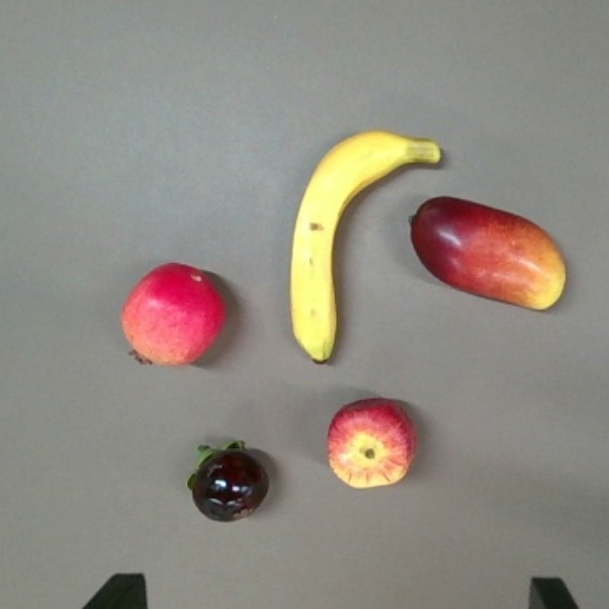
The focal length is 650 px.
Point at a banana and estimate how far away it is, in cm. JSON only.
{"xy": [363, 158], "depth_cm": 48.4}
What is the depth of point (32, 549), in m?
0.596
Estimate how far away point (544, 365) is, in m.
0.521
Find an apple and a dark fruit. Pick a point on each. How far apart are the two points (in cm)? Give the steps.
Apple: at (370, 432), depth ≈ 48.0 cm
Dark fruit: at (230, 482), depth ≈ 51.3 cm
Gap across the image ≈ 12.0 cm
Depth gap = 51.3 − 48.0 = 3.3 cm
Total distance = √(gap across the image² + depth gap²) = √(12.0² + 3.3²) = 12.4 cm
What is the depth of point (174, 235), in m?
0.541
